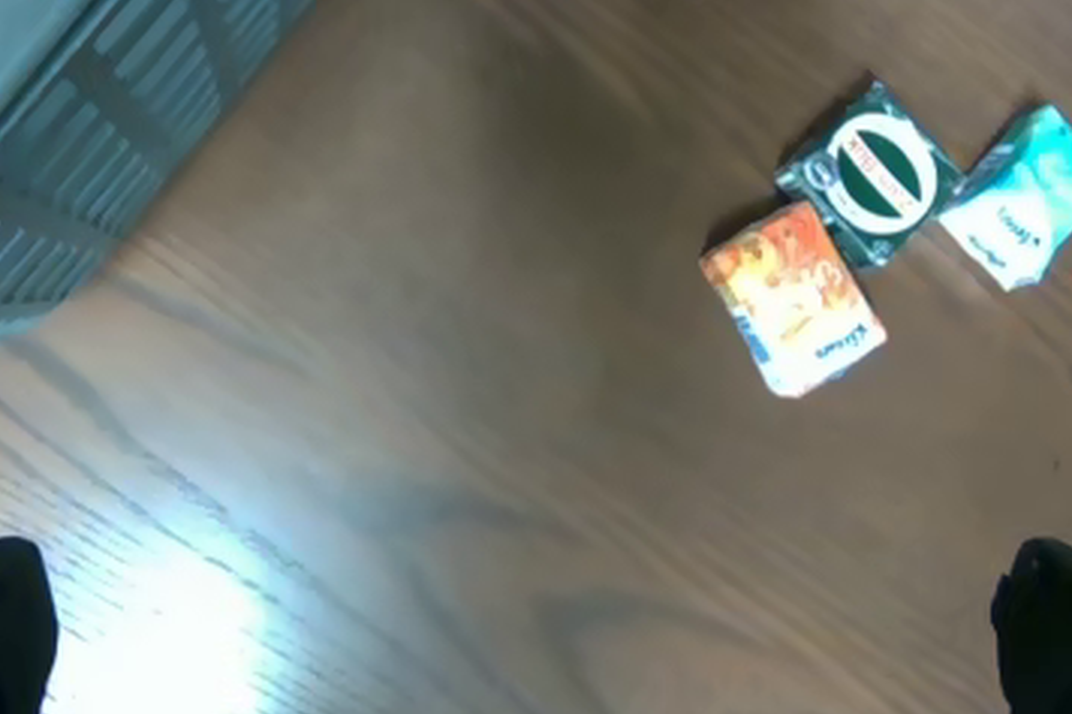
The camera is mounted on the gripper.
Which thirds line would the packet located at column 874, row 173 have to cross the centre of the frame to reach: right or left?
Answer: left
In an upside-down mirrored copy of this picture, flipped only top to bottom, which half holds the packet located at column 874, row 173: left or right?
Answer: right
